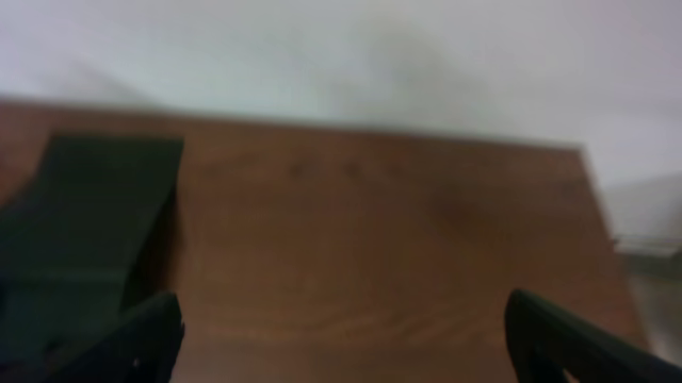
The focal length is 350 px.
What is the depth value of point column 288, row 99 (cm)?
57.2 cm.
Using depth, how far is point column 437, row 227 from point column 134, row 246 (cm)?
43.7 cm.
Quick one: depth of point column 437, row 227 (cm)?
56.3 cm.
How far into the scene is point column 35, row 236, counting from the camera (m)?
0.428 m.
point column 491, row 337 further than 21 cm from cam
Yes.
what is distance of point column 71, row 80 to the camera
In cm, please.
53.9 cm.
